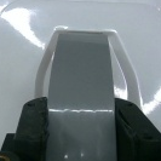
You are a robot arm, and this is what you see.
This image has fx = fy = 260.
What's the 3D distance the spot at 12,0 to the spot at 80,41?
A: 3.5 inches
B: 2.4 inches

A

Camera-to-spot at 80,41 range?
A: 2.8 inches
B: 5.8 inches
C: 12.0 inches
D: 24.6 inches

B

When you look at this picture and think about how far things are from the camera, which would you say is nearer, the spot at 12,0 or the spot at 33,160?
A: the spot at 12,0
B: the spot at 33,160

B

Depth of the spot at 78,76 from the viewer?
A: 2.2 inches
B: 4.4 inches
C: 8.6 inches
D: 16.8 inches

B

